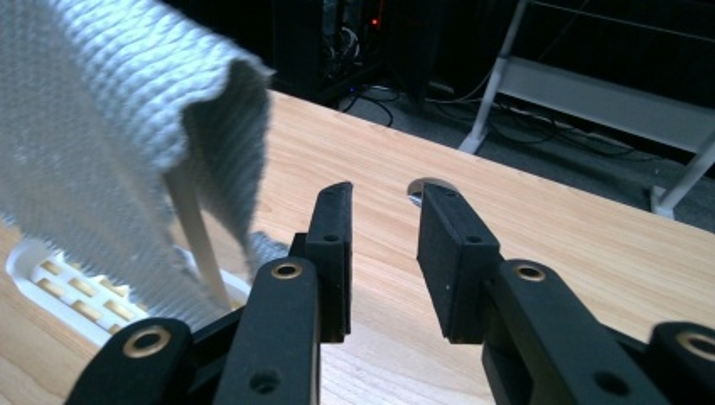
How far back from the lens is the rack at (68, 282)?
22.0 centimeters.
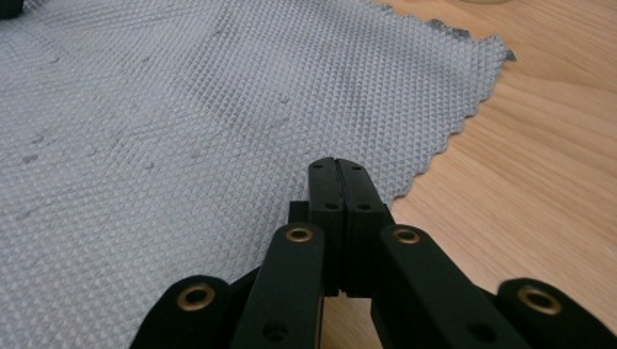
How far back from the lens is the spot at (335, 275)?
7.8 centimeters.
